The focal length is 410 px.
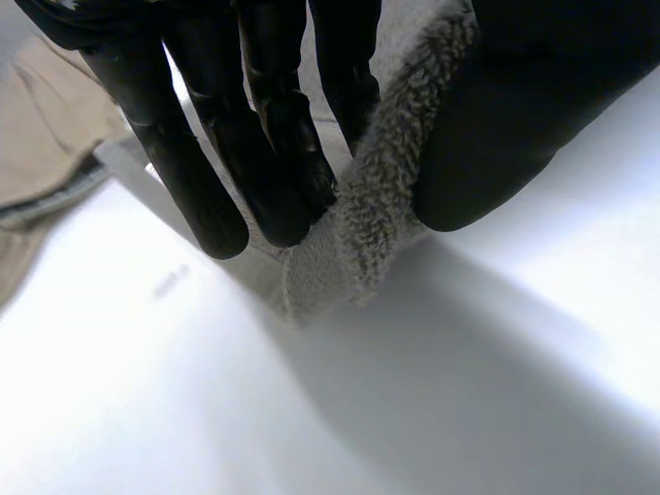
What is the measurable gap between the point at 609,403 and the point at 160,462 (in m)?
0.237

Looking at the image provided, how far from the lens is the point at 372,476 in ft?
0.655

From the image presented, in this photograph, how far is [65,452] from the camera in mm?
248

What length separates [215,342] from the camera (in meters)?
0.255

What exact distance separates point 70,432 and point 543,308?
0.292 m

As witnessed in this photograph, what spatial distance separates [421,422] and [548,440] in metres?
0.058

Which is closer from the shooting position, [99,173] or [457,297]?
[457,297]

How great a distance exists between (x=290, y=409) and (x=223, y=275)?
10.3cm

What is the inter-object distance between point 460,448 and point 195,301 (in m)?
0.184

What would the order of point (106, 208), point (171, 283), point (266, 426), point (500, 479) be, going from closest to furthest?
point (500, 479), point (266, 426), point (171, 283), point (106, 208)

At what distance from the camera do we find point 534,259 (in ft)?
0.735

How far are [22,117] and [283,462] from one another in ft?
1.313

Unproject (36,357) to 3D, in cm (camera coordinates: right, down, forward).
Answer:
(-21.0, 7.6, 28.7)

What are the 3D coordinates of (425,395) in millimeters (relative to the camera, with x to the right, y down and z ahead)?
(49, 75, 210)

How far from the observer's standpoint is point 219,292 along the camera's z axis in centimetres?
27.2

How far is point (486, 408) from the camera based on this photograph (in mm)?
199

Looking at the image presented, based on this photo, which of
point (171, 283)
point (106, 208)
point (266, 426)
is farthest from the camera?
point (106, 208)

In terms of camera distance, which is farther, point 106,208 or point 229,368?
point 106,208

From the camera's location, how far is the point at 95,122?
37.7 cm

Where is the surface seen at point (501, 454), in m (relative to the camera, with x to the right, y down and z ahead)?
(0.080, 0.096, 0.189)

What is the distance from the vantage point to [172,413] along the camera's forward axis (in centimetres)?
24.2

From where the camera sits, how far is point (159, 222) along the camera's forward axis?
1.038ft
